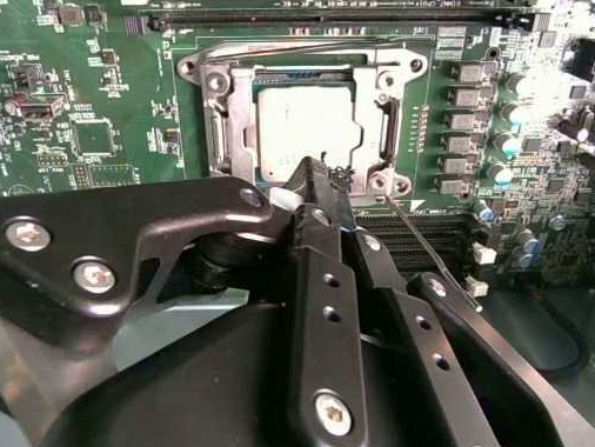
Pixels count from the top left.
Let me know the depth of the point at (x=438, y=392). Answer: About 77 mm from the camera.
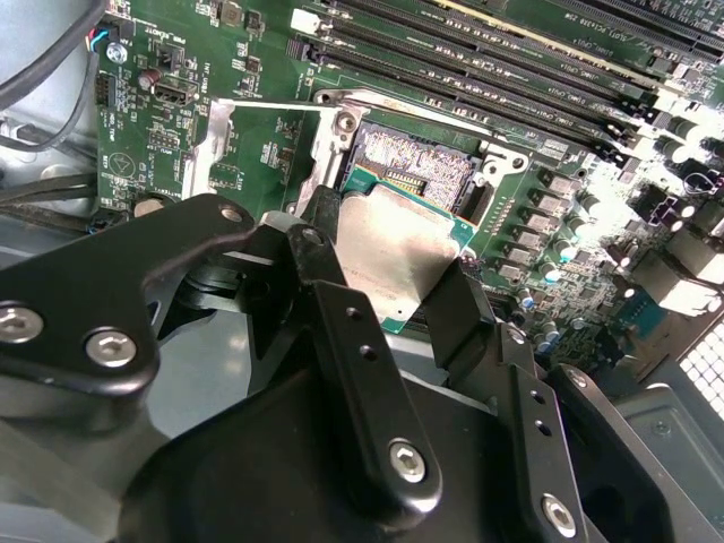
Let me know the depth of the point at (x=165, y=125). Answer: About 202 mm from the camera.
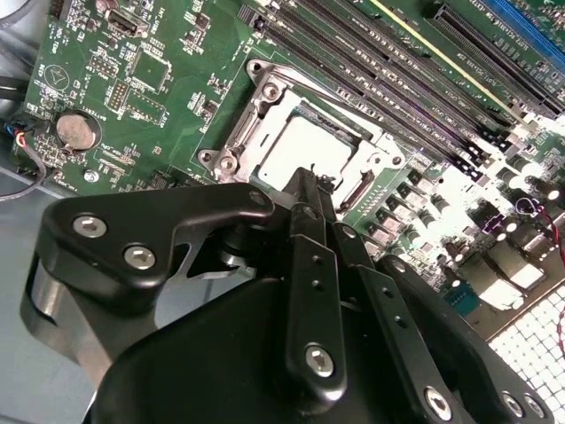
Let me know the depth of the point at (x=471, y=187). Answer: About 212 mm from the camera.
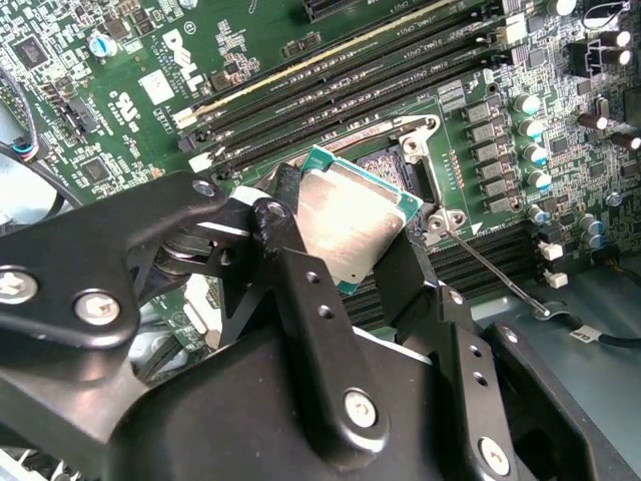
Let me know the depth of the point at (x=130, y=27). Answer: About 176 mm from the camera.
